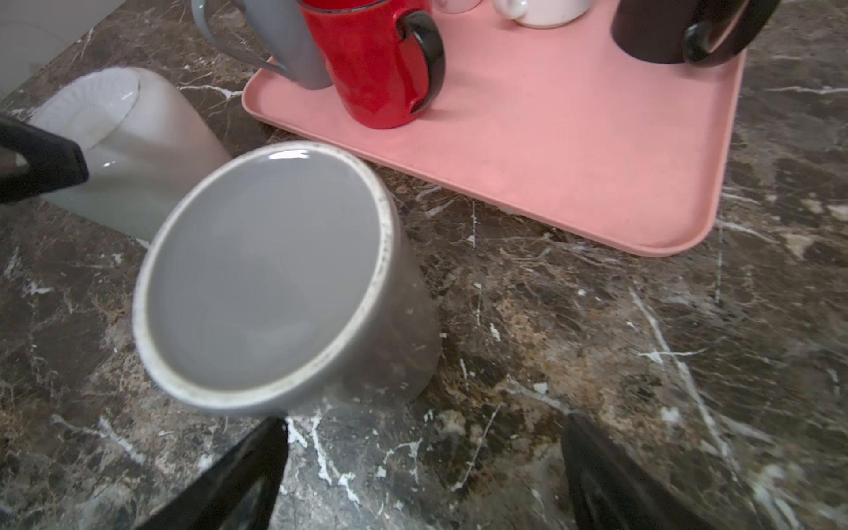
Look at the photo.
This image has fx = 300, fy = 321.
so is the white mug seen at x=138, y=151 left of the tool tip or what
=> Yes
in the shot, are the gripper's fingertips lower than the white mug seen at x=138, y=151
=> Yes
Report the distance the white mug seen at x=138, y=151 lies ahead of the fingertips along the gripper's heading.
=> 10.4cm
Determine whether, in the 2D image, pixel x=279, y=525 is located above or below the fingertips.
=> Below
